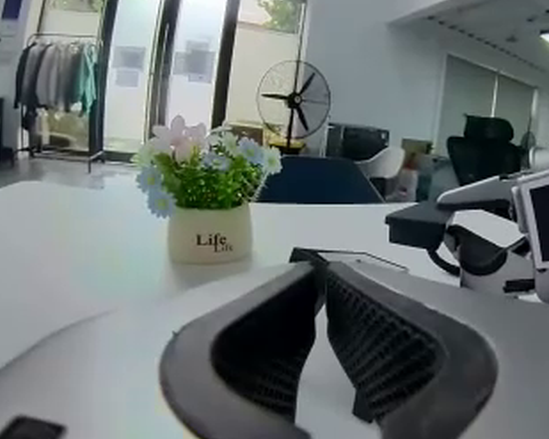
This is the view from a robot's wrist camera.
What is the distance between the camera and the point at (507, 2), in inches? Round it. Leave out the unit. 63
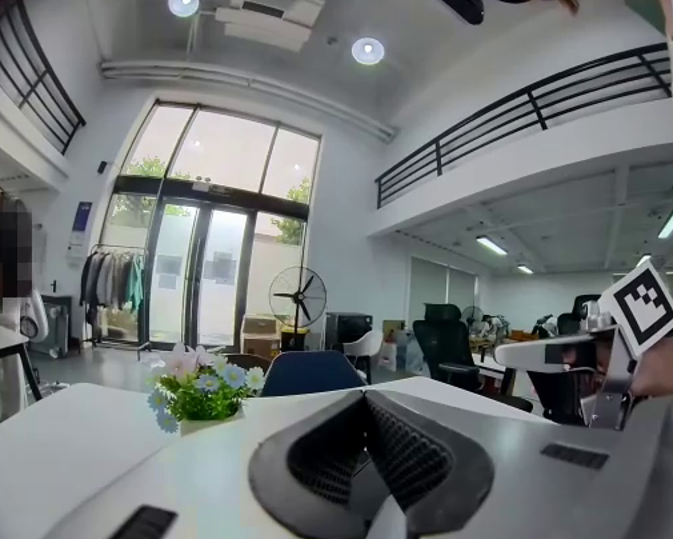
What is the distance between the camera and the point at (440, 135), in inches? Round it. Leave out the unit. 103
